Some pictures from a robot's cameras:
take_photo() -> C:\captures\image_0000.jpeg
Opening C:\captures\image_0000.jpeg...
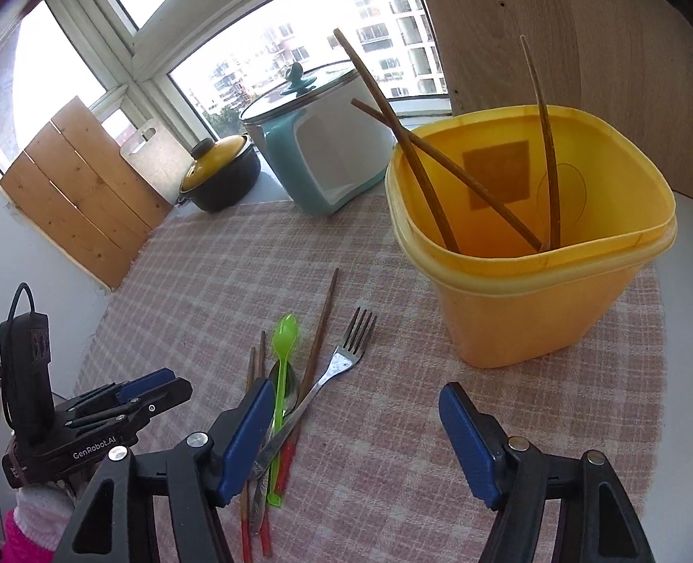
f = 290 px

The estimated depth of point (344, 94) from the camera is 268 millimetres.
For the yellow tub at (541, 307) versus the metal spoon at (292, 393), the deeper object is the metal spoon.
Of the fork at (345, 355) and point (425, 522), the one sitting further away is the fork at (345, 355).
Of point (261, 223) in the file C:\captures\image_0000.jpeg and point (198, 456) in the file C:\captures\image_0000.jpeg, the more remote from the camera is point (261, 223) in the file C:\captures\image_0000.jpeg.
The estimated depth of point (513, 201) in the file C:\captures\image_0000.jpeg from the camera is 184 millimetres.
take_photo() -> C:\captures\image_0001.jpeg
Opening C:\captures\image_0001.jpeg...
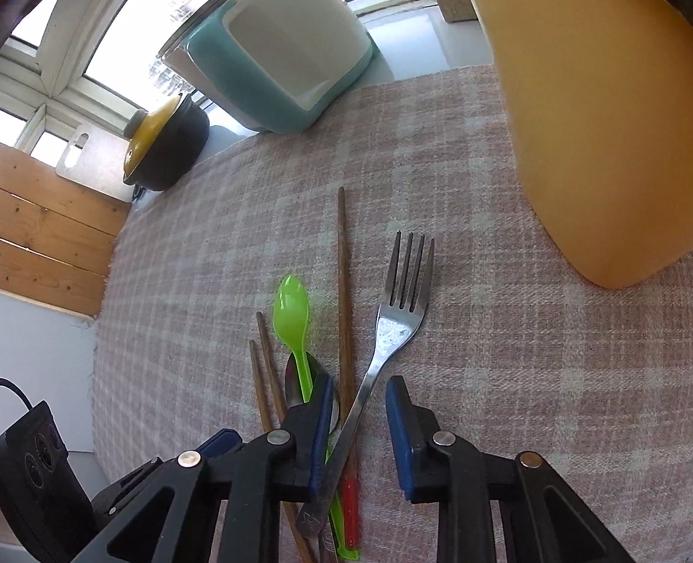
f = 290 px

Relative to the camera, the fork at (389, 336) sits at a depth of 145 millimetres.
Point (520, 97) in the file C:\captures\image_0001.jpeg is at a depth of 70 millimetres.
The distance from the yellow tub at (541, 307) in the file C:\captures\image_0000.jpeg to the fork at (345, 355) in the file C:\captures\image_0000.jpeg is 171 millimetres.
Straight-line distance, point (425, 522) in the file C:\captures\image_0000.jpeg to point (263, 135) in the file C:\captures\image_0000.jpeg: 386 millimetres.
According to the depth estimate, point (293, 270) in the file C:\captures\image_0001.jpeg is 193 millimetres from the camera.
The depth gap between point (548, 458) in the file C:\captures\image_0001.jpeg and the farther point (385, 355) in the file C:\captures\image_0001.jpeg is 54 millimetres.
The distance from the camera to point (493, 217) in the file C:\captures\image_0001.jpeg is 137 millimetres.
